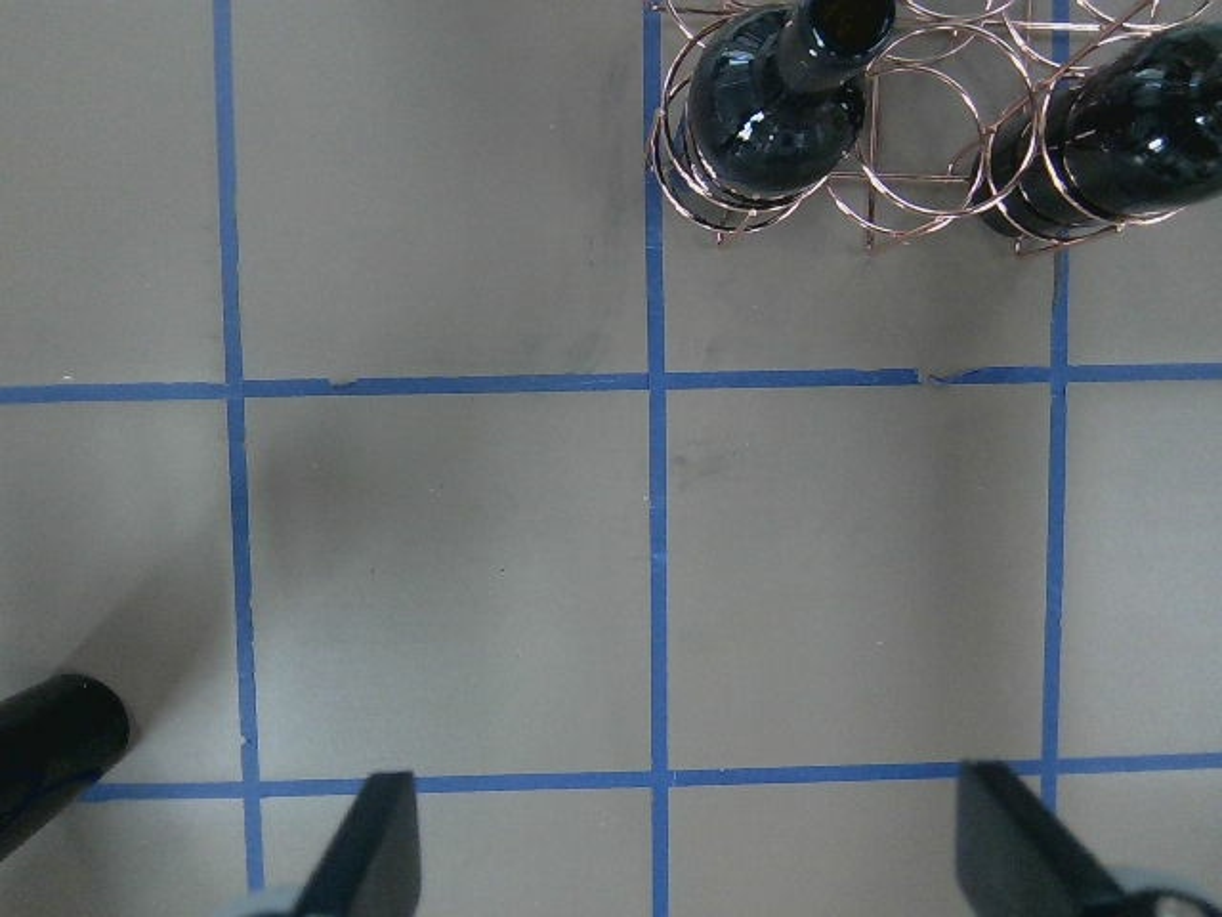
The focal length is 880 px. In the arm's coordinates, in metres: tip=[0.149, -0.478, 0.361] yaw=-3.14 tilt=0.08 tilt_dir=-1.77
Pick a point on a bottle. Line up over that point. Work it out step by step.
Bottle: pixel (1135, 125)
Going straight down, the gripper lands at: (629, 545)
Error right in the picture ~ 0.203 m
Error up in the picture ~ 0.187 m
Picture right, in the arm's axes = (cos(yaw), sin(yaw)) = (cos(-3.14), sin(-3.14)) = (-1.000, -0.002)
Picture up, in the arm's axes = (-sin(yaw), cos(yaw)) = (0.002, -1.000)
Move = error right * picture right + error up * picture up = 0.203 * (-1.000, -0.002) + 0.187 * (0.002, -1.000) = (-0.203, -0.187) m
Goal = tip + move = (0.149, -0.478) + (-0.203, -0.187) = (-0.054, -0.665) m
Length of the move = sqrt((-0.203)**2 + (-0.187)**2) = 0.276 m
Lined up to begin with (within 0.02 m)? 0.276 >= 0.02, so no
